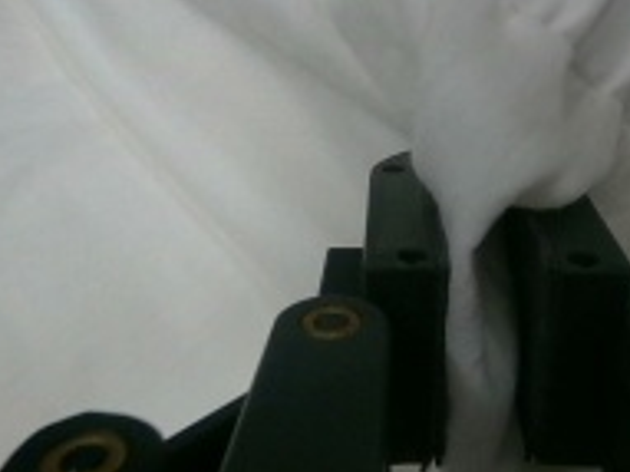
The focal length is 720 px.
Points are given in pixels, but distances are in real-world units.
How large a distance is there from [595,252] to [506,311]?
1.4 centimetres

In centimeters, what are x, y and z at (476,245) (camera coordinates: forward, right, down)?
(8.4, 1.9, 0.1)

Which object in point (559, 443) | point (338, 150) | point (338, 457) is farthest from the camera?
point (338, 150)

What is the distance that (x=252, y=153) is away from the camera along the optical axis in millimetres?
139

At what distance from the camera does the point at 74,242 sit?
162 millimetres

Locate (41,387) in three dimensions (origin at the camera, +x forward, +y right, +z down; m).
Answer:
(0.150, -0.053, 0.029)

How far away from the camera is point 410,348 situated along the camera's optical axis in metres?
0.077

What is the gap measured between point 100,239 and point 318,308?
99 mm

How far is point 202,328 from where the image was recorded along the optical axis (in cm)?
14.2

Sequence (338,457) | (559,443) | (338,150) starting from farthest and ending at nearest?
(338,150) > (559,443) > (338,457)

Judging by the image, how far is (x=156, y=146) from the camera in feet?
0.510

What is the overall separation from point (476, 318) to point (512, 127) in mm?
23

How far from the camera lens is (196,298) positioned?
5.76 inches

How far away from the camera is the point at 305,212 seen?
0.434 ft

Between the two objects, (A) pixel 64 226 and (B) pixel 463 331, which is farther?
(A) pixel 64 226

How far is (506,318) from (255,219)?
2.60 inches

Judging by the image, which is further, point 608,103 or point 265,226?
point 265,226

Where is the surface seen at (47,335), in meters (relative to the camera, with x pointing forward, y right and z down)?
(0.154, -0.054, 0.020)

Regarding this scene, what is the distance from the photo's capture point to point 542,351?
0.075m

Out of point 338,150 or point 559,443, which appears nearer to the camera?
point 559,443

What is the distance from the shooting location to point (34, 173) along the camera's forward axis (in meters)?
0.172

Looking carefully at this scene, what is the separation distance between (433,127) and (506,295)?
2.3 cm

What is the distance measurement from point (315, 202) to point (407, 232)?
0.170 feet
